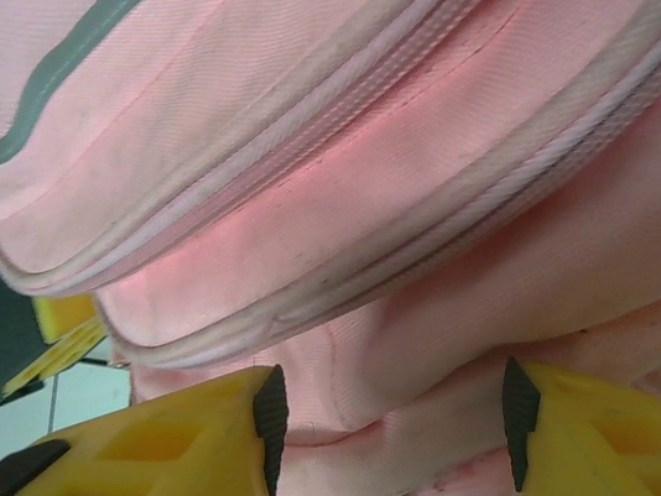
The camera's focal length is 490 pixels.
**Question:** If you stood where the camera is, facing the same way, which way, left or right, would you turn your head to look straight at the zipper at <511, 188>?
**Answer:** Right.

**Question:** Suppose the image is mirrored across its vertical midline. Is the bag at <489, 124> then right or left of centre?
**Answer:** Left.

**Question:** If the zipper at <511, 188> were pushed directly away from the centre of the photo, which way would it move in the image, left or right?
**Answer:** Right.

